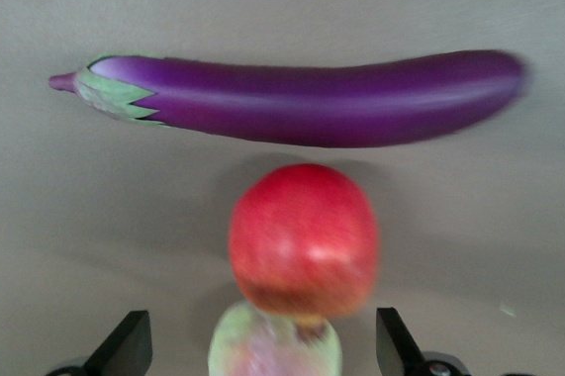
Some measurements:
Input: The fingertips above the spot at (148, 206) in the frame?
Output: No.
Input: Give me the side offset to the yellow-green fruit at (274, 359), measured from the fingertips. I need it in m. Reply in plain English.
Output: Best guess: 0.003m to the right.
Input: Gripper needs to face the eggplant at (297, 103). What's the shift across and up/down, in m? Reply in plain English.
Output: Go 0.015m to the right and 0.093m up.
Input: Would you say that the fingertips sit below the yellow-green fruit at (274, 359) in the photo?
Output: No.
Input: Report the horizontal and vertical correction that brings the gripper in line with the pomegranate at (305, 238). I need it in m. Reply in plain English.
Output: Shift 0.018m to the right and 0.031m up.
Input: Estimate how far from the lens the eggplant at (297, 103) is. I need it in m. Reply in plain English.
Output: It's roughly 0.191m from the lens.
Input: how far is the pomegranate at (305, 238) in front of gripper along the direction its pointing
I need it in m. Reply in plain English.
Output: Looks like 0.011m.
